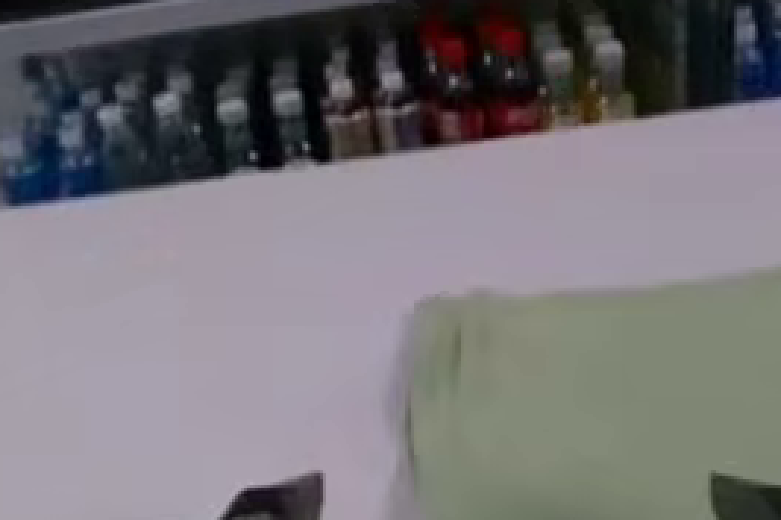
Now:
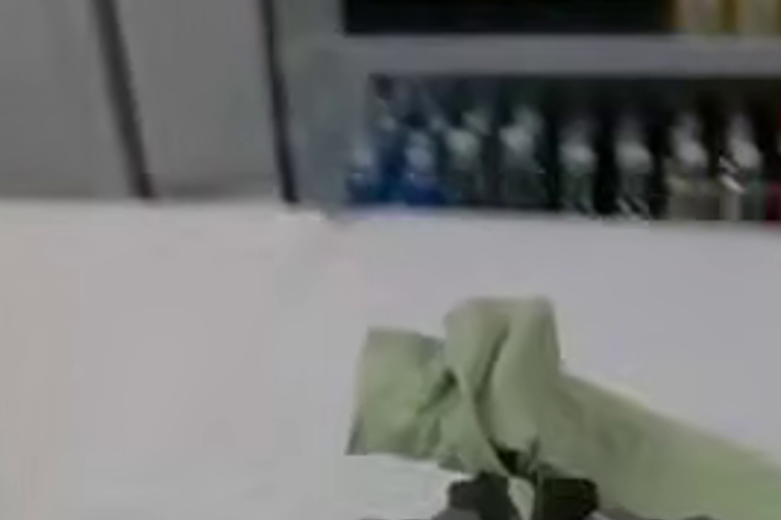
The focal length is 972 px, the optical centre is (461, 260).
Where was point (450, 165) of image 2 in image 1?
[105, 142]
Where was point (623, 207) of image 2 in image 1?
[290, 153]
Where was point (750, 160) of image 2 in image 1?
[397, 85]
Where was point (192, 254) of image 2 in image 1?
out of view
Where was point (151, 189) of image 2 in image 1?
out of view
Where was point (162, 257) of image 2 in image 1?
out of view
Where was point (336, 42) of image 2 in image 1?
out of view
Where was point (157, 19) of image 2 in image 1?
out of view
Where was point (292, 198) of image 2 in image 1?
out of view
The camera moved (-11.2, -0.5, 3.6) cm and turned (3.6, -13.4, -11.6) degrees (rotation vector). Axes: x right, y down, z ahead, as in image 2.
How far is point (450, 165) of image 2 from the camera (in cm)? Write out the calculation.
Same point in image 1: (105, 142)
Lens distortion: small
Without the rotation = (105, 142) rotated by (-3.6, 13.4, 11.6) degrees = (369, 165)
Shift in x = 369 − 450 = -81 px
Pixels from centre = 369 − 461 = -92 px
Depth = (focal length × move right − pixels from centre × move ahead) ÷ shift = (972 × (-11.2) − (-92) × 3.6) ÷ (-81) = (-10886.4 − (-331.2)) ÷ (-81) = -10555.2 ÷ (-81) = 130.3 cm
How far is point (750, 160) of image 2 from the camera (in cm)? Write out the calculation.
Same point in image 1: (397, 85)
Lens distortion: small
Without the rotation = (397, 85) rotated by (-3.6, 13.4, 11.6) degrees = (655, 159)
Shift in x = 655 − 750 = -95 px
Pixels from centre = 655 − 461 = 194 px
Depth = (focal length × move right − pixels from centre × move ahead) ÷ shift = (972 × (-11.2) − 194 × 3.6) ÷ (-95) = (-10886.4 − 698.4) ÷ (-95) = -11584.8 ÷ (-95) = 121.9 cm
